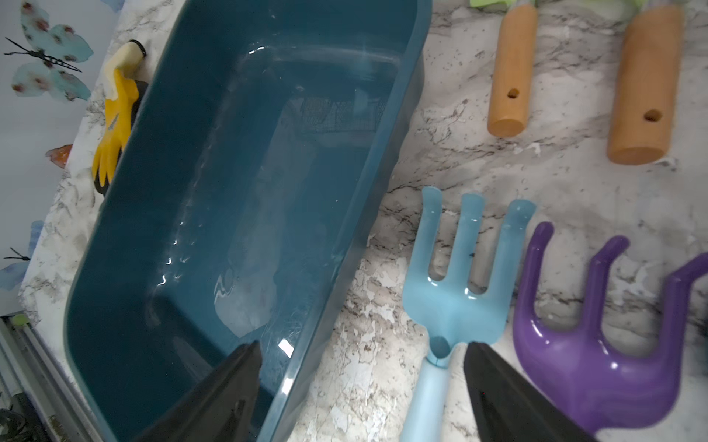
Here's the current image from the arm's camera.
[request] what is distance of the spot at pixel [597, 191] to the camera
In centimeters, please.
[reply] 14.9 cm
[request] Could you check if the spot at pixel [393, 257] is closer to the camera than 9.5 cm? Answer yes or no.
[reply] no
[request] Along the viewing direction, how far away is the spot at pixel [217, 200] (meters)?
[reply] 0.265 m
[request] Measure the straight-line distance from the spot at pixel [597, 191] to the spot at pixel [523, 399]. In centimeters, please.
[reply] 14.4 cm
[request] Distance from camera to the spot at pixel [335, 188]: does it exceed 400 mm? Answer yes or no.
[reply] no
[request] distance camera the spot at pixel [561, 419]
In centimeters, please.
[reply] 6.0 cm
